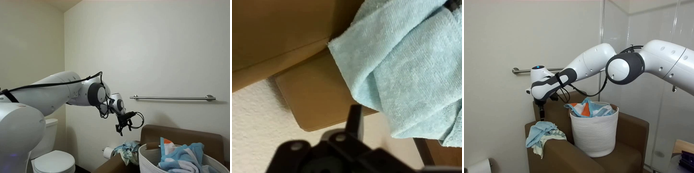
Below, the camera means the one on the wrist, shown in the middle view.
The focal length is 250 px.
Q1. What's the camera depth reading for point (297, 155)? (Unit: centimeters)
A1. 10.6

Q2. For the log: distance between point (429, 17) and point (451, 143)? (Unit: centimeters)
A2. 15.5

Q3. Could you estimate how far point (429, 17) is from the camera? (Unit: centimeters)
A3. 22.3

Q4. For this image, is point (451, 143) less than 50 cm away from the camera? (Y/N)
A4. Y

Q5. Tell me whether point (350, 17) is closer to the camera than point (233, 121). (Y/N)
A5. Y

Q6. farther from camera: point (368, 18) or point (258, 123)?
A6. point (258, 123)

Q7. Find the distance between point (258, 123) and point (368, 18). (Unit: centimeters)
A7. 24.0

